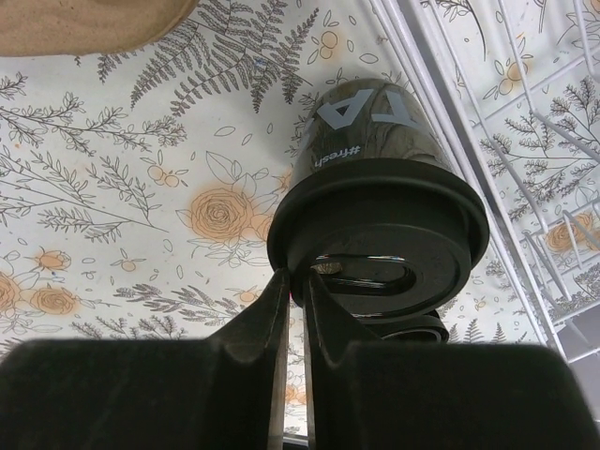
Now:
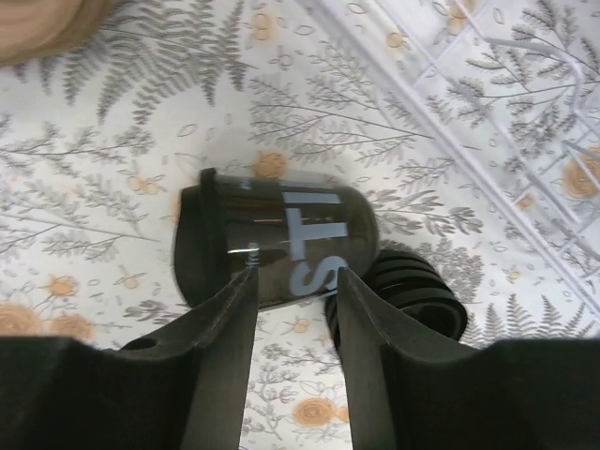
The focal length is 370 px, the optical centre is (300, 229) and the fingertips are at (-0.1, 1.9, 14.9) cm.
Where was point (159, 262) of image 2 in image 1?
[164, 251]
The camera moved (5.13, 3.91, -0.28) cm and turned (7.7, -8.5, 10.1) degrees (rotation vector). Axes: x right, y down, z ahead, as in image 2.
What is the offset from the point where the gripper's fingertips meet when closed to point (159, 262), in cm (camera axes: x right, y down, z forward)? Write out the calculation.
Same point in image 1: (164, 251)
Lens distortion: small
Without the rotation = (164, 251) rotated by (-7.7, 8.5, -10.1) degrees = (231, 318)
Disparity in x = 231 - 159 = 72 px
Pixels from centre = 231 - 300 = -69 px
Depth = (focal length × move right - pixels from centre × move ahead) / disparity = (370 × 5.13 - (-69) × (-0.28)) / 72 = (1898.1 - 19.32) / 72 = 1878.78 / 72 = 26.1 cm
Right of the camera = (x - centre x) × depth / focal length = (159 - 300) × 26.1 / 370 = -9.9 cm
Down from the camera = (y - centre y) × depth / focal length = (262 - 229) × 26.1 / 370 = 2.3 cm
Offset = (right, down, depth) - fingertips = (-9.9, 2.3, 26.1) - (-0.1, 1.9, 14.9) = (-9.8, 0.4, 11.2) cm
Between the fingers? no
